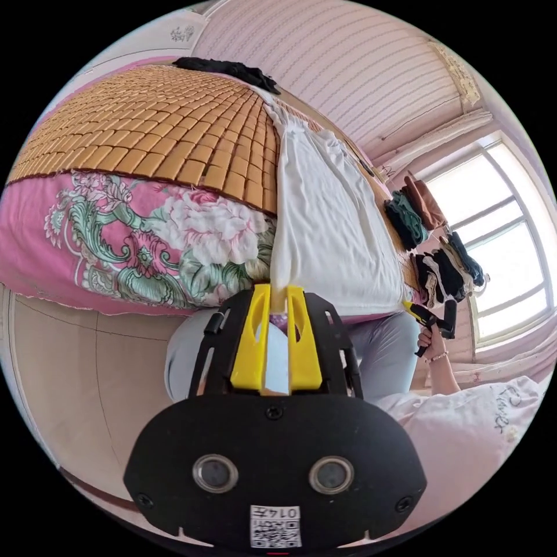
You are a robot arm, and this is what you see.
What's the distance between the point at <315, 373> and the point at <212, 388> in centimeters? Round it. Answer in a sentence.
The segment joining the point at <315, 373> and the point at <212, 388> has a length of 4cm.
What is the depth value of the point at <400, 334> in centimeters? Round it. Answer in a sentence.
The camera is separated from the point at <400, 334> by 45cm.
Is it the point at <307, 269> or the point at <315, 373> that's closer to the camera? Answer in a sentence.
Between the point at <315, 373> and the point at <307, 269>, the nearer to the camera turns out to be the point at <315, 373>.
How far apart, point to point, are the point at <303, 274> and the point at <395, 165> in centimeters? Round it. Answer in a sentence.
Between the point at <303, 274> and the point at <395, 165>, the distance is 243cm.
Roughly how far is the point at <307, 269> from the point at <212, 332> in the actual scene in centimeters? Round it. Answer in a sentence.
The distance from the point at <307, 269> to the point at <212, 332> is 14cm.
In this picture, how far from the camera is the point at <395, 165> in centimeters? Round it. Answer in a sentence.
The point at <395, 165> is at a depth of 144cm.
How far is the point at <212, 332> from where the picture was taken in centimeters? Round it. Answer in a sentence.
The depth of the point at <212, 332> is 8cm.
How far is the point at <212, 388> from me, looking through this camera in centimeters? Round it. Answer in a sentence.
The range from the camera to the point at <212, 388> is 6cm.
